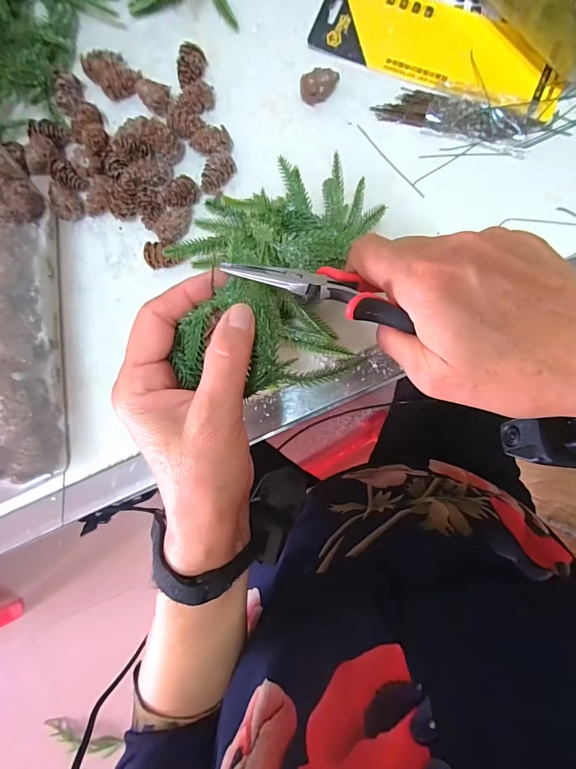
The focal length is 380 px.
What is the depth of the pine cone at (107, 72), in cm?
34.8
